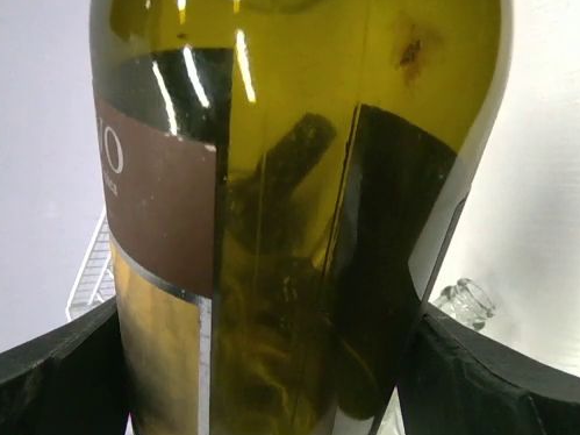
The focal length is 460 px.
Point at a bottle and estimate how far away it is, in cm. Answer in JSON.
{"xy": [296, 109], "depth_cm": 6.6}
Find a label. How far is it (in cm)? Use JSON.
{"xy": [157, 173], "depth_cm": 7.3}
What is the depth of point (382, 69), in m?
0.07
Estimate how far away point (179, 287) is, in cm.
8.1
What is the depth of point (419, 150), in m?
0.07
